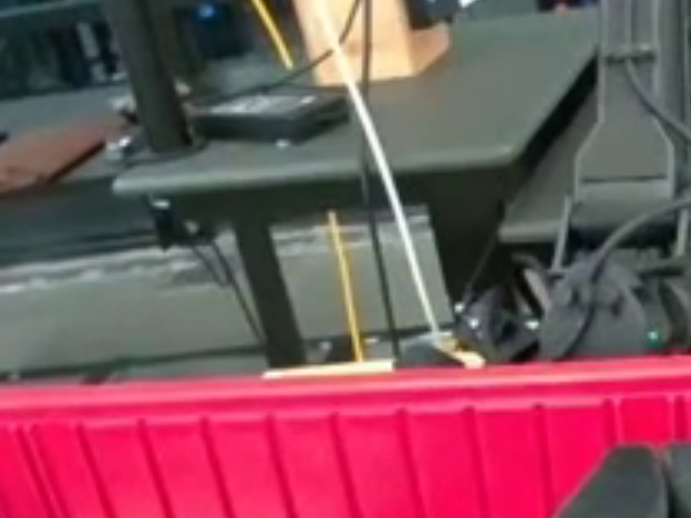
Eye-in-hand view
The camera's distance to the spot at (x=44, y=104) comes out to 2.65 metres.
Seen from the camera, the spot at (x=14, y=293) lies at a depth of 3.62 metres.
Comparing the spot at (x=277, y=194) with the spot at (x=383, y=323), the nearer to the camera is the spot at (x=277, y=194).
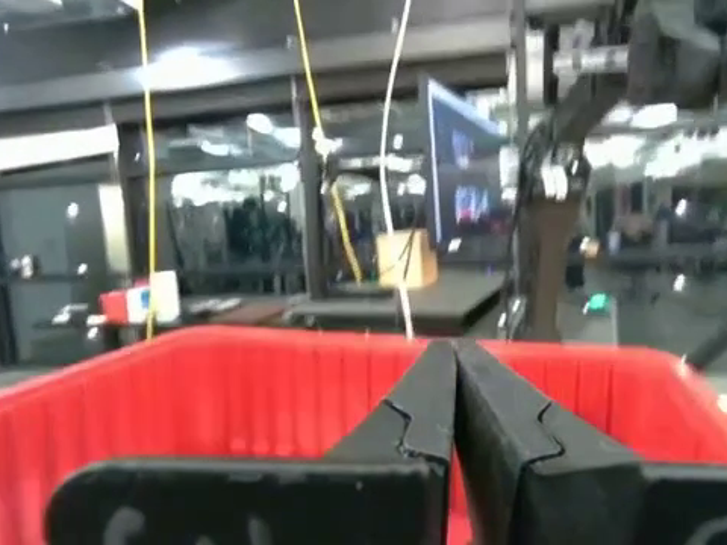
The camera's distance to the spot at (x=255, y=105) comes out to 3.59 metres.
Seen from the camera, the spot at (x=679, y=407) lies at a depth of 0.35 metres.
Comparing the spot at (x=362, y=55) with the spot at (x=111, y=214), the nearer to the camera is the spot at (x=362, y=55).
